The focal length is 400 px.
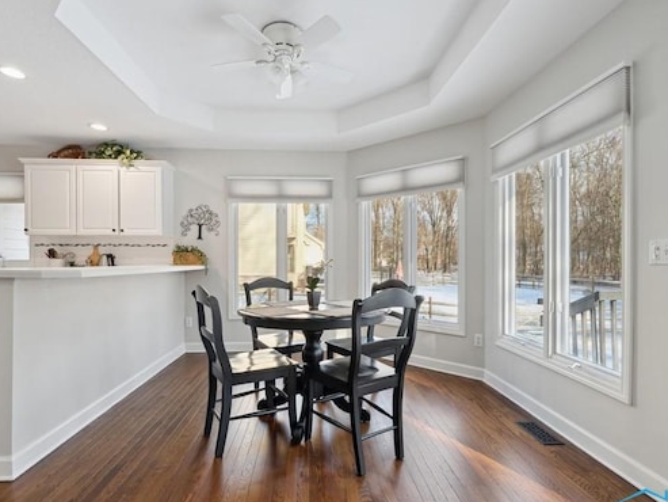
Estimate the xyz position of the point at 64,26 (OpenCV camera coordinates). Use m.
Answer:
(-1.54, -1.28, 2.31)

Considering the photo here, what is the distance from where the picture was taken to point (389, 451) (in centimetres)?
233

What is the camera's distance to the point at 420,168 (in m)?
4.22

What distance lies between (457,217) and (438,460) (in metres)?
2.43

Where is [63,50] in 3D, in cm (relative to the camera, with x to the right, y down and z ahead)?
(-173, -127, 258)

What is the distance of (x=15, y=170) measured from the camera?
4768 millimetres

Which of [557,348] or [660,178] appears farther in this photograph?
[557,348]

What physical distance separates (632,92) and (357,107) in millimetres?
2490

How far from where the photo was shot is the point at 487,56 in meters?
2.69

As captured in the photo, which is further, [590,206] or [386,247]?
[386,247]

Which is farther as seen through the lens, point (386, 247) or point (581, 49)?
point (386, 247)

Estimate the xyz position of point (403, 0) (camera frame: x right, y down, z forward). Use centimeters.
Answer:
(42, -151, 248)

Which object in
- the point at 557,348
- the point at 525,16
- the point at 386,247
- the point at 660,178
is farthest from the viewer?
the point at 386,247

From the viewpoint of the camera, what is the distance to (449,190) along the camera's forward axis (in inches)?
160

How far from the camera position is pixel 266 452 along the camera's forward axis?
89.9 inches

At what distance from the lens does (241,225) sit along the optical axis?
16.1ft

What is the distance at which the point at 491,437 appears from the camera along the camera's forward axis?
251cm

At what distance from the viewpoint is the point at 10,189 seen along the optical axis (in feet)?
15.5

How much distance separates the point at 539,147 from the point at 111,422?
11.6 feet

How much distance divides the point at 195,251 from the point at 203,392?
188 centimetres

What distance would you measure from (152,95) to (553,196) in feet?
11.1

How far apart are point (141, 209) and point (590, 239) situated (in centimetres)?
426

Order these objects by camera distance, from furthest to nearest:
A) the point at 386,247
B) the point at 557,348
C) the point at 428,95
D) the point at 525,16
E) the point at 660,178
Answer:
the point at 386,247 > the point at 428,95 > the point at 557,348 > the point at 525,16 > the point at 660,178
